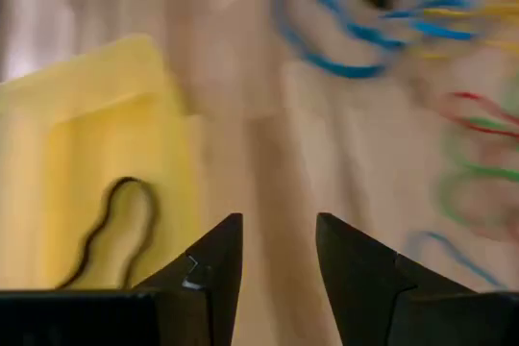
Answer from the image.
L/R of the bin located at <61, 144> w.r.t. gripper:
left
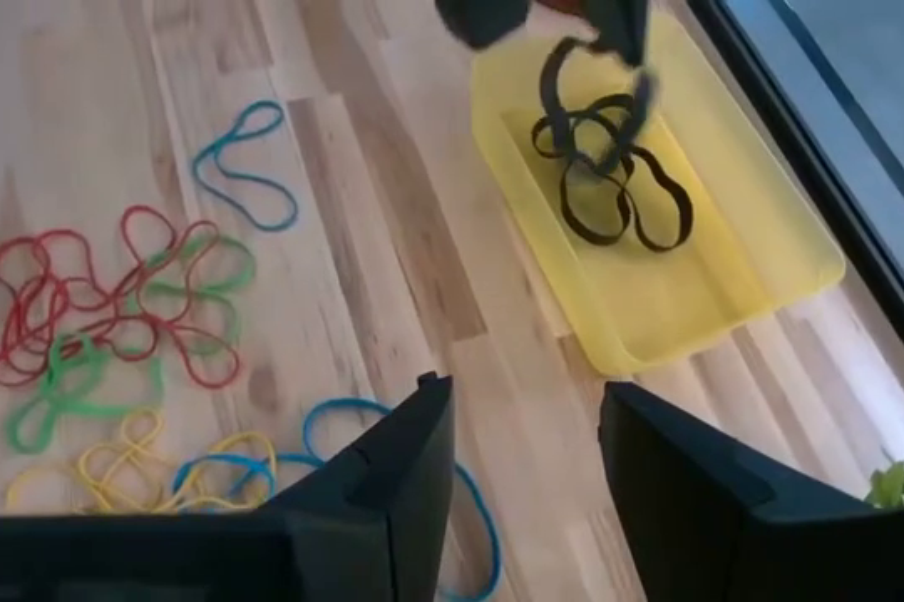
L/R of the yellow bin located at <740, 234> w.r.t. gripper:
right
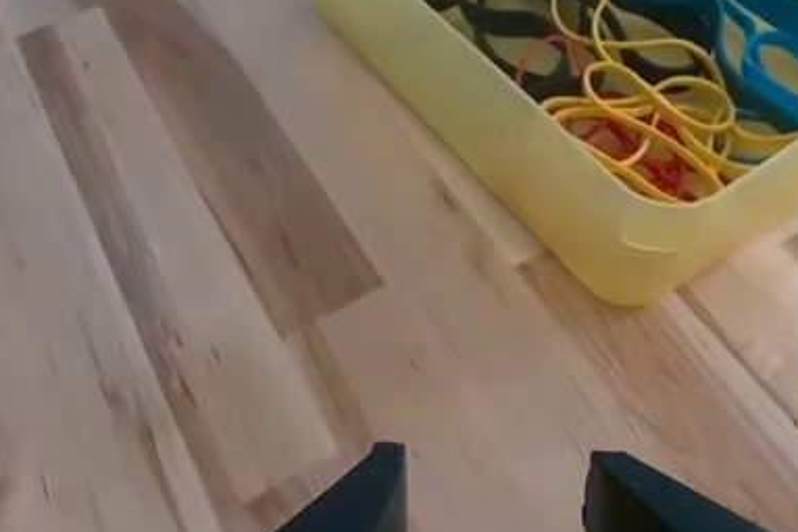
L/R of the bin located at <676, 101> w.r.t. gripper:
right
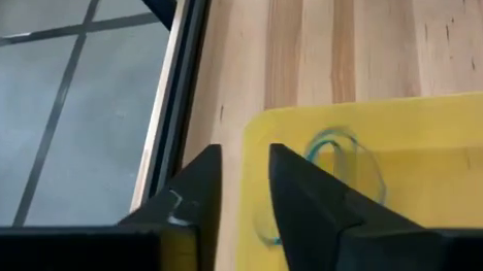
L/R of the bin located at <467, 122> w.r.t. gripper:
right
